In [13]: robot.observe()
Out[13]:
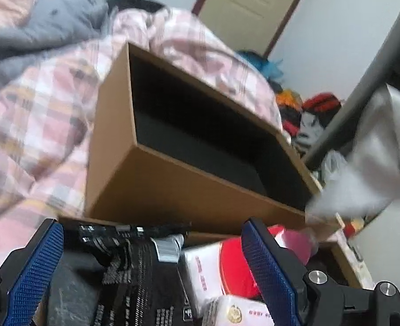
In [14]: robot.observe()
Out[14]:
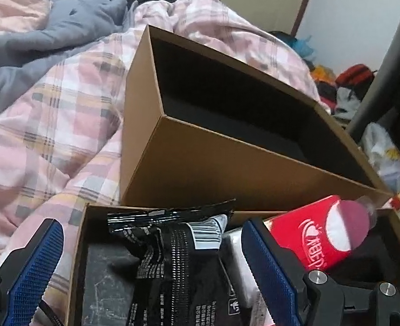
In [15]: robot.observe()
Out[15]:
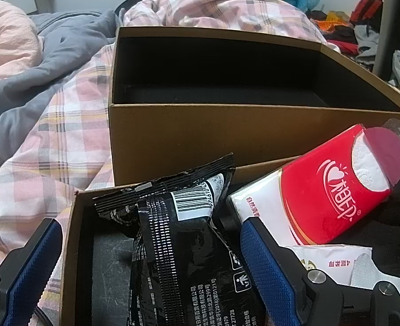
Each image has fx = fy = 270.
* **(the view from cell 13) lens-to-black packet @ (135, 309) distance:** 13.5 centimeters
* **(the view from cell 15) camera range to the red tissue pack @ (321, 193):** 13.9 centimeters
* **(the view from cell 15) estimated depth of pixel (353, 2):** 151.8 centimeters
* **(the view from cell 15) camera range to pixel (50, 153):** 30.4 centimeters
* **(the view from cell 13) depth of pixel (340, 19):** 176.2 centimeters
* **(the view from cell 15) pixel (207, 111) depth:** 15.3 centimeters
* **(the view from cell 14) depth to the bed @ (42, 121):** 28.7 centimeters
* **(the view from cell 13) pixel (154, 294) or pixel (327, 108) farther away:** Pixel (327, 108)
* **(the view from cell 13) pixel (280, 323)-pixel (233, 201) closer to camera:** Pixel (280, 323)
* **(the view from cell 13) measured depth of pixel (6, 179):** 23.6 centimeters
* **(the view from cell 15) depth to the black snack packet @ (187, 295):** 10.8 centimeters
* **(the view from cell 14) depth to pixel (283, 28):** 226.1 centimeters
